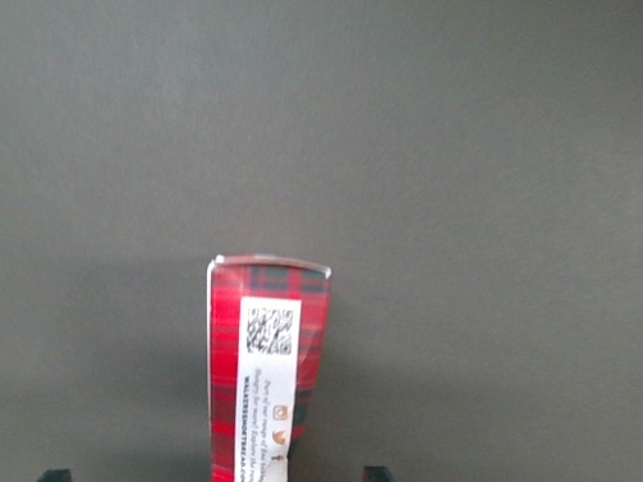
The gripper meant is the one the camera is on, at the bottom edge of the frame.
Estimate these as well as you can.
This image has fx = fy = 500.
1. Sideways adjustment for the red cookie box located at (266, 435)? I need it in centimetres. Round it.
It comes to 2 centimetres to the right.
